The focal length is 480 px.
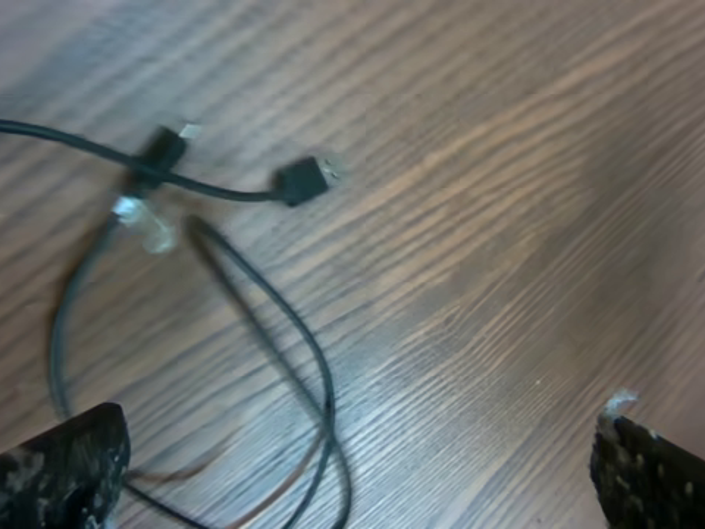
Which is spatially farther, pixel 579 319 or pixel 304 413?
pixel 579 319

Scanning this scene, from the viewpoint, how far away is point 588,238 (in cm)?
26.0

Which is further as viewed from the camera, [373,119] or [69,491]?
[373,119]

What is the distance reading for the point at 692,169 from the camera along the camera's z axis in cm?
28.3

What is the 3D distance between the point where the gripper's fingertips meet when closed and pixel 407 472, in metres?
0.162

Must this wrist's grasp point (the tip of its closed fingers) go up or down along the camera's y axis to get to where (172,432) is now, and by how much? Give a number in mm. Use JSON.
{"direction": "down", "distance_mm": 34}

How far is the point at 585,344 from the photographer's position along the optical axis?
271 mm

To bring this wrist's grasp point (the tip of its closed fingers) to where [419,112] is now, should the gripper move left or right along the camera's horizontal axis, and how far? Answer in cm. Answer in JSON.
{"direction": "right", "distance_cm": 2.8}

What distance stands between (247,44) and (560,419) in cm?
25.4

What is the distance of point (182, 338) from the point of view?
189mm

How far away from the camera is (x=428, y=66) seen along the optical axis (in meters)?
0.209

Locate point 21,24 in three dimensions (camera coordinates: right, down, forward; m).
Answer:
(-0.107, -0.077, 0.156)

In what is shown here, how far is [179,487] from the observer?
0.648 ft

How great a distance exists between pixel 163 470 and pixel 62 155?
0.126m

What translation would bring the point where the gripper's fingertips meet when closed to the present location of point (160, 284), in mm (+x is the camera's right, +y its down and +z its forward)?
(-75, -26, 88)

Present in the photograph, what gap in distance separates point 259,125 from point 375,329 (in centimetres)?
10.2

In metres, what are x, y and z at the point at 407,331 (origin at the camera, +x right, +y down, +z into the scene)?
(0.026, 0.032, 0.226)

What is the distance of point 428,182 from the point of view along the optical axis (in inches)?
8.59

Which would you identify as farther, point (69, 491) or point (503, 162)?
point (503, 162)

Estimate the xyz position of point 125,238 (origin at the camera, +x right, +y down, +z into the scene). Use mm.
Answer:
(-83, -9, 176)

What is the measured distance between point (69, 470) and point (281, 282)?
126mm

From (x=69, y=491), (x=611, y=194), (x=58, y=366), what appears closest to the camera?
(x=69, y=491)

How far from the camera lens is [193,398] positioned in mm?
194

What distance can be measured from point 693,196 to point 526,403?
16.8 centimetres

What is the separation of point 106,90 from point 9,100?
2.9 cm

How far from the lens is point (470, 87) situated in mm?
219

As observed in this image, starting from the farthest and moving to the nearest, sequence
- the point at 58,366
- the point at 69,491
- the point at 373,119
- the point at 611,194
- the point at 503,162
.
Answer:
the point at 611,194
the point at 503,162
the point at 373,119
the point at 58,366
the point at 69,491
